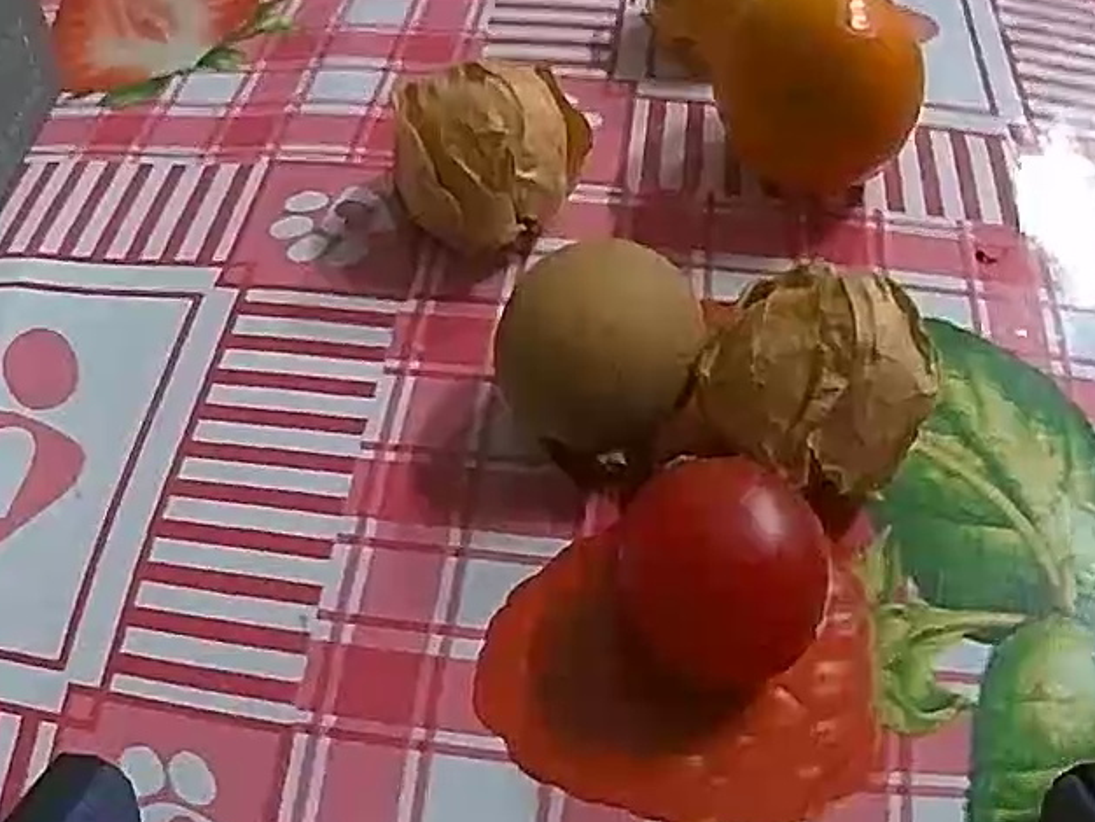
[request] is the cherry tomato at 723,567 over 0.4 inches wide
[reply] yep
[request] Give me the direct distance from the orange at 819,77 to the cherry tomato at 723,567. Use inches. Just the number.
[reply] 3.1
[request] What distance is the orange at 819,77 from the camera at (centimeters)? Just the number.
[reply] 14.8
